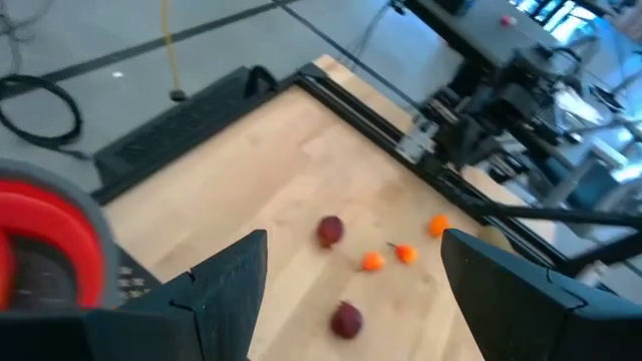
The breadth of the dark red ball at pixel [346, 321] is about 41 millimetres.
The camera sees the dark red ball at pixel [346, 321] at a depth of 448 millimetres.
